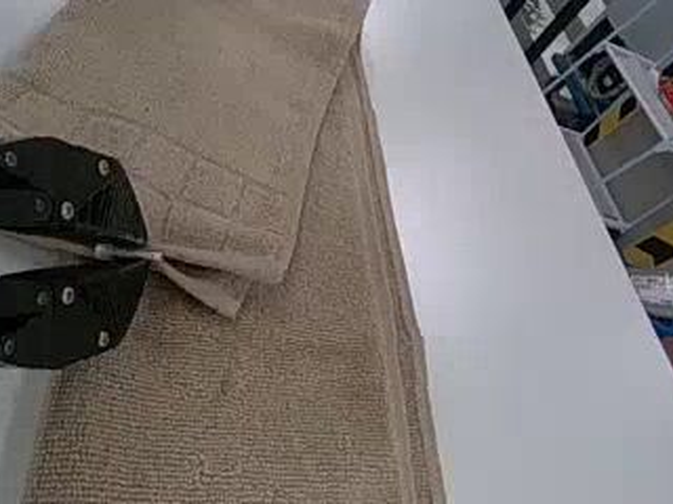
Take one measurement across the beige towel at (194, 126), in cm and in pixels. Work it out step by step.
True size ≈ 16.5 cm
Opposite edges: (11, 71), (307, 160)
Apparent size = √((307 - 11)² + (160 - 71)²) = 309 px
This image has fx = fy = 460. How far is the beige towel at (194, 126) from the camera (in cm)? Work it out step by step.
Distance from the camera = focal length · true size / apparent size = 460 · 16.5 / 309 = 24.6 cm
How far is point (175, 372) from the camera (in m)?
0.194
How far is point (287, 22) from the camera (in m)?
0.328
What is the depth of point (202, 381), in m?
0.196
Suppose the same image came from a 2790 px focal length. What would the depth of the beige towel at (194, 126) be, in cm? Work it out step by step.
Distance from the camera = focal length · true size / apparent size = 2790 · 16.5 / 309 = 149.0 cm
